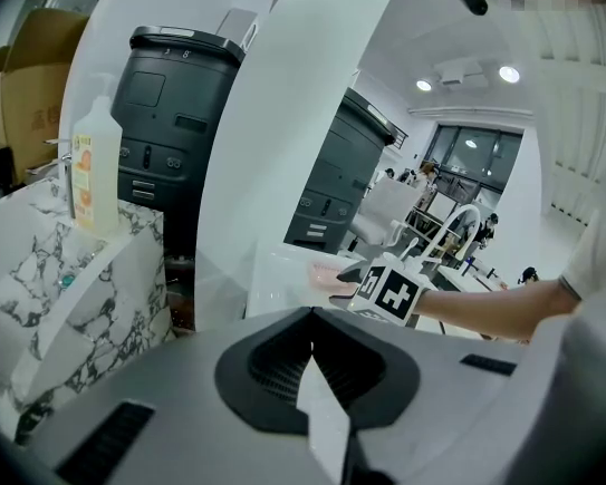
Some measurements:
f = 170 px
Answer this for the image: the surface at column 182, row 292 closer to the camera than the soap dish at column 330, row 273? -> No.
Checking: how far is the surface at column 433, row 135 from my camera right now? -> 4602 millimeters.
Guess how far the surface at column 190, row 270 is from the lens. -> 739 millimeters.
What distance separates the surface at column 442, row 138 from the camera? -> 4393 millimeters.
